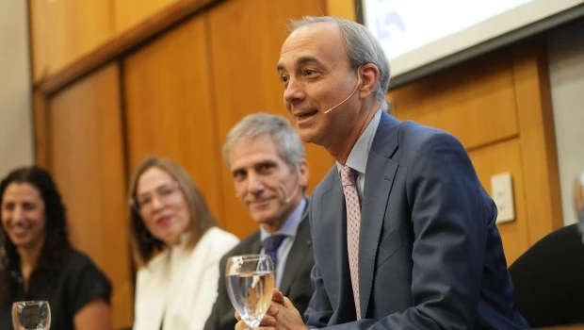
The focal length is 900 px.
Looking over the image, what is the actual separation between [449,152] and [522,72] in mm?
1027

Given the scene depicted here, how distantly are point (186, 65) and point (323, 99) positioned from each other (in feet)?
9.02

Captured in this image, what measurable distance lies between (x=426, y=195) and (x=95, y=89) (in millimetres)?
3849

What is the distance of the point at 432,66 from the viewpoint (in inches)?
114

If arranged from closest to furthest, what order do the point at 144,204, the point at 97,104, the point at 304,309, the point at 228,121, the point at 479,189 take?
1. the point at 479,189
2. the point at 304,309
3. the point at 144,204
4. the point at 228,121
5. the point at 97,104

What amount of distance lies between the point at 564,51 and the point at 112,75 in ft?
10.2

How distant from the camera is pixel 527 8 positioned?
2586mm

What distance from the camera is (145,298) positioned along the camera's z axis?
3.53m

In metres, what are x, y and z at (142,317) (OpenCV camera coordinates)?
(-0.58, 0.59, 3.49)

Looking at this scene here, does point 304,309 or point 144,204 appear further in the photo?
point 144,204

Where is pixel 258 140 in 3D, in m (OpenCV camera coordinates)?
(-0.11, -0.08, 2.94)

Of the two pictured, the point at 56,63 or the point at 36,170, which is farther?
the point at 56,63

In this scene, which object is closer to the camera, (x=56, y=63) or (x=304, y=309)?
(x=304, y=309)

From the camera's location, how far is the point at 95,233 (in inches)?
207

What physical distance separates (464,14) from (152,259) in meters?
1.63

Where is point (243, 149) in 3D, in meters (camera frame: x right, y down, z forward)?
(-0.16, -0.05, 2.95)

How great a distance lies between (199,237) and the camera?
11.1ft

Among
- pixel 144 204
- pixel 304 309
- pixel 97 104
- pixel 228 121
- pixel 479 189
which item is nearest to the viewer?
pixel 479 189

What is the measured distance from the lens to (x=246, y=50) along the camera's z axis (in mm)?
4188

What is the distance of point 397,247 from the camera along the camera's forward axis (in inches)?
70.6

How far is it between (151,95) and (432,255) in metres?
3.41

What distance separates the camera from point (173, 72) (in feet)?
15.4

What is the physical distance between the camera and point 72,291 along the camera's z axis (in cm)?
370
